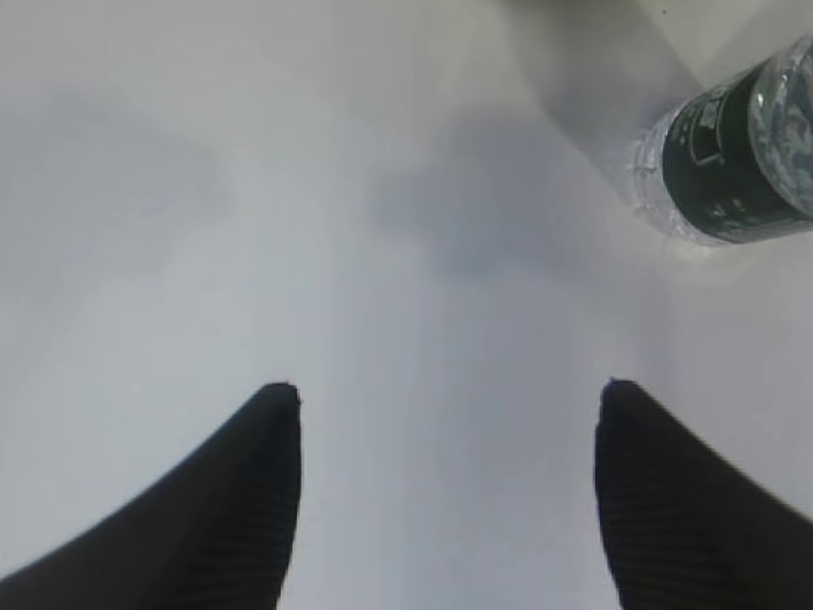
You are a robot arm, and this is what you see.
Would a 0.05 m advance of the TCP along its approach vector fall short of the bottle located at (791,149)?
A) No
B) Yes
B)
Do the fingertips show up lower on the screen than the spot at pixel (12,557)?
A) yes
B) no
B)
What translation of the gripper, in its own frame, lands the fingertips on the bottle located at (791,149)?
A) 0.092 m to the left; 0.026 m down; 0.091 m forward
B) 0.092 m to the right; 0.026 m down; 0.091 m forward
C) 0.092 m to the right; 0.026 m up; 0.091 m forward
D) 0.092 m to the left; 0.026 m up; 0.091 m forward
C)
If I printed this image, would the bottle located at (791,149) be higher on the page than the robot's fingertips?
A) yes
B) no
A)
